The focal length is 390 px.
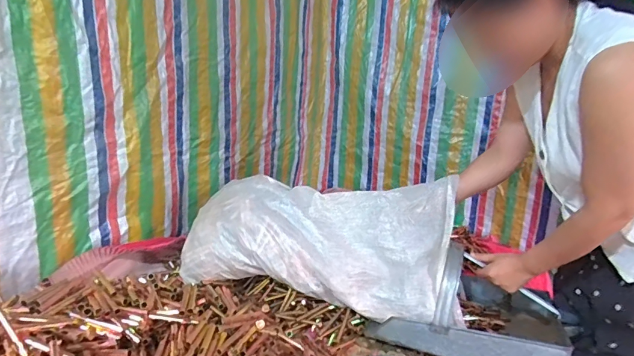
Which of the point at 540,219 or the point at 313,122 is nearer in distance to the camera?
the point at 540,219

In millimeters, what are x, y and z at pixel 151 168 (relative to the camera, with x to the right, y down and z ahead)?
(-480, -27, 1124)

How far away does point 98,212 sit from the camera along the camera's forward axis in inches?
40.79

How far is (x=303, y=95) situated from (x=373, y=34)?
1.265 feet

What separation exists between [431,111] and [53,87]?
126.4 centimetres

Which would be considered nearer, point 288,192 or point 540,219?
point 288,192

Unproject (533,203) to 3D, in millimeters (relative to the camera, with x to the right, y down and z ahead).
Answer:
(809, 95, 1447)

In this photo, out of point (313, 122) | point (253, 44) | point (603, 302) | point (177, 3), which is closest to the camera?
point (603, 302)

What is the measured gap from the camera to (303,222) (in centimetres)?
91.2

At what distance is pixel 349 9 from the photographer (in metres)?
1.634

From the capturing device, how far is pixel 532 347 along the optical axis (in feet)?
2.395

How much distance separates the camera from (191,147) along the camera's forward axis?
124.8 cm

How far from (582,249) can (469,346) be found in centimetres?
28.4

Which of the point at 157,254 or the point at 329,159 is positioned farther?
the point at 329,159

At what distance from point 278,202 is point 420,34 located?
0.962 m

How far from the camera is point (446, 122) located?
5.064 ft

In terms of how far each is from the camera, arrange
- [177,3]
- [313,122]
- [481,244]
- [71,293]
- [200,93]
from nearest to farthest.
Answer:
[71,293] < [177,3] < [200,93] < [481,244] < [313,122]

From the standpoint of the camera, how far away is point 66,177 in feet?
3.109

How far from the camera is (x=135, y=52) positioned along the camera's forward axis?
1.019 meters

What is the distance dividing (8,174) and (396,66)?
1312 millimetres

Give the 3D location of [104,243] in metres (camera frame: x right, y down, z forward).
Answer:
(-0.583, 0.179, 1.063)

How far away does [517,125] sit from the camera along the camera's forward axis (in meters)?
0.845

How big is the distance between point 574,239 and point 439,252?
25.8 cm
